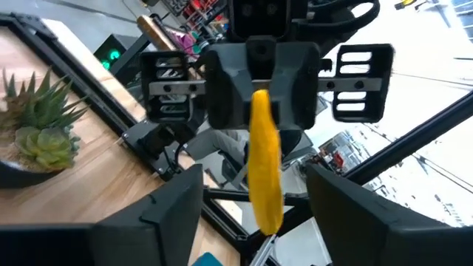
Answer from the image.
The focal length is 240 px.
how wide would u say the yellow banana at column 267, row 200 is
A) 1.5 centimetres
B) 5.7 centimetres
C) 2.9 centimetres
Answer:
A)
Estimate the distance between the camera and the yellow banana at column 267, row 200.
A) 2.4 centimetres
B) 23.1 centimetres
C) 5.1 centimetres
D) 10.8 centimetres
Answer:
D)
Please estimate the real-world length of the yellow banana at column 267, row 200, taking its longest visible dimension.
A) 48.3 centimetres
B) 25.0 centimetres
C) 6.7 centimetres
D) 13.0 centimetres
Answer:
C)
